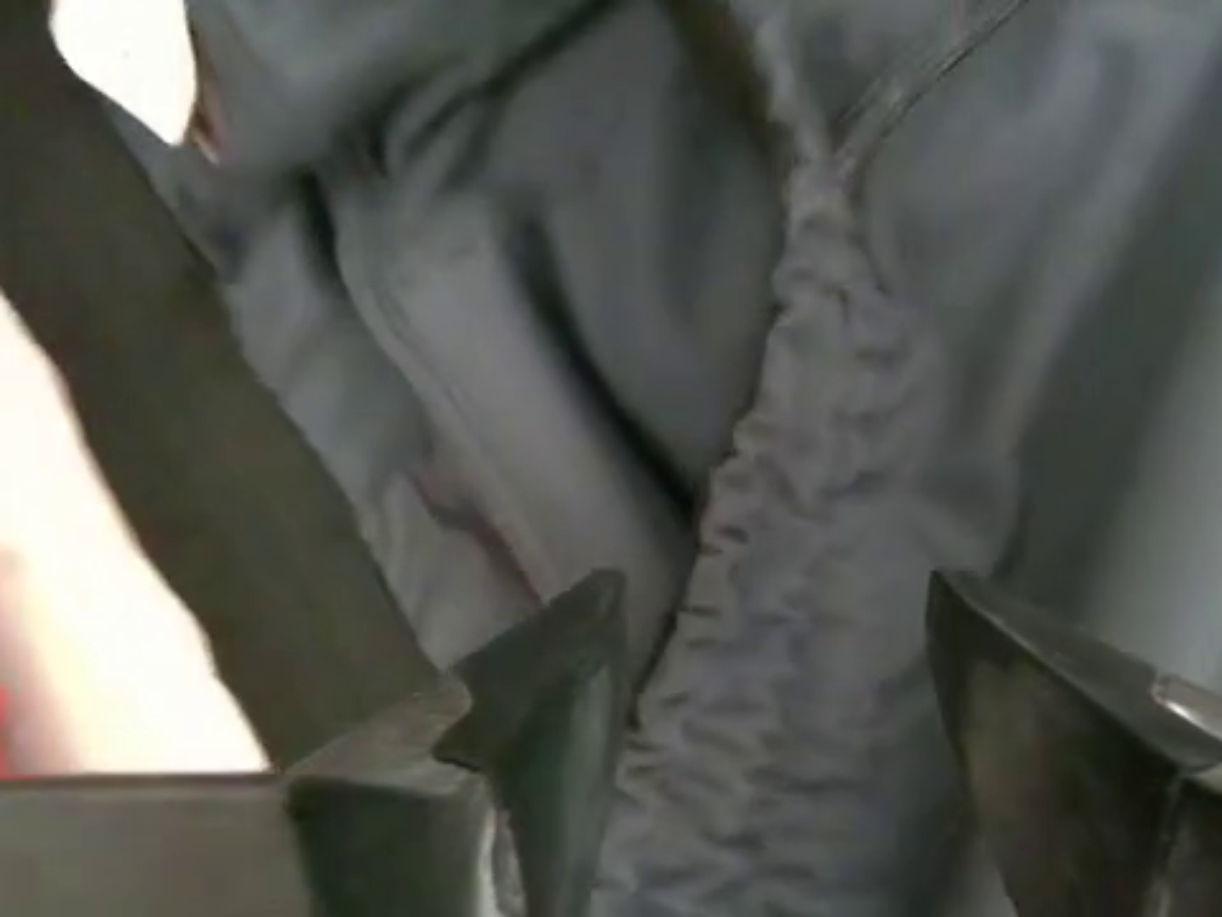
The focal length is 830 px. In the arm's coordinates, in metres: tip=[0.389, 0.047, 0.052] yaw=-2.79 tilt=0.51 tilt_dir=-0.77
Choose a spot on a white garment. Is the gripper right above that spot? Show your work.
White garment: at (72, 622)
Spot straight below the gripper: (811, 594)
Error right in the image ≈ -0.162 m
Error up in the image ≈ -0.008 m
Image right, in the arm's axes = (cos(yaw), sin(yaw)) = (cos(-2.79), sin(-2.79)) = (-0.939, -0.344)
Image up, in the arm's axes = (-sin(yaw), cos(yaw)) = (0.344, -0.939)
Move = error right * image right + error up * image up = -0.162 * (-0.939, -0.344) + (-0.008) * (0.344, -0.939) = (0.149, 0.063) m
Goal = tip + move = (0.389, 0.047) + (0.149, 0.063) = (0.538, 0.110) m
Distance to move = sqrt(0.149^2 + 0.063^2) = 0.162 m
Lined up (within 0.02 m)? 0.162 >= 0.02, so no
